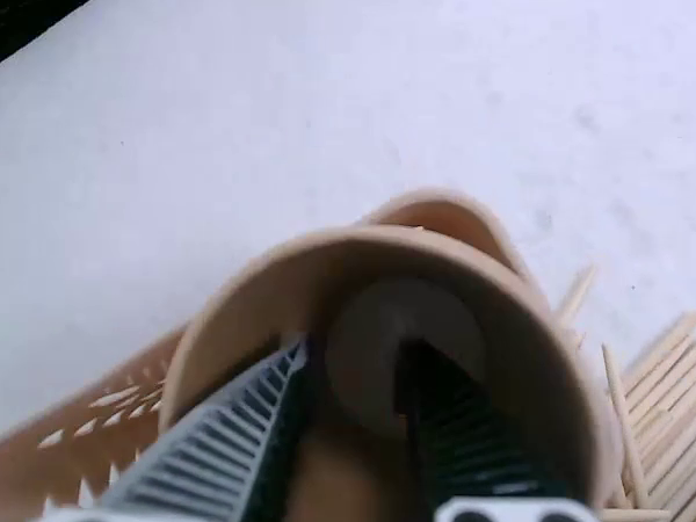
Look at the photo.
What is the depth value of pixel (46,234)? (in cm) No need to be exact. 25 cm
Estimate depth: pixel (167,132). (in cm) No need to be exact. 25 cm
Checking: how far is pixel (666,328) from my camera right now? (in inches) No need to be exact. 9 in
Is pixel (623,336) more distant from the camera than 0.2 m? Yes
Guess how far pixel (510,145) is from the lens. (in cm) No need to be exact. 24 cm
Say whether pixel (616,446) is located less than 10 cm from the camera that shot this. No
